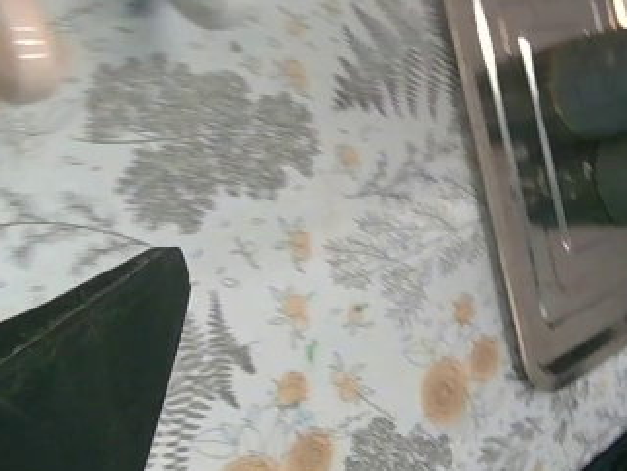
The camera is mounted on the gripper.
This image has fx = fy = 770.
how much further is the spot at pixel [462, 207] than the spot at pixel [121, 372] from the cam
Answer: 0.379 m
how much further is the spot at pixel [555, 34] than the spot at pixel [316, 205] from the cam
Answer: 0.140 m
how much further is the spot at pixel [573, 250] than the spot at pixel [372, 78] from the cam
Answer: 0.109 m
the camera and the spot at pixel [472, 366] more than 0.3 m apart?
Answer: yes
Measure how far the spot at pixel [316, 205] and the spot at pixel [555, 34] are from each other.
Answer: 0.275 m
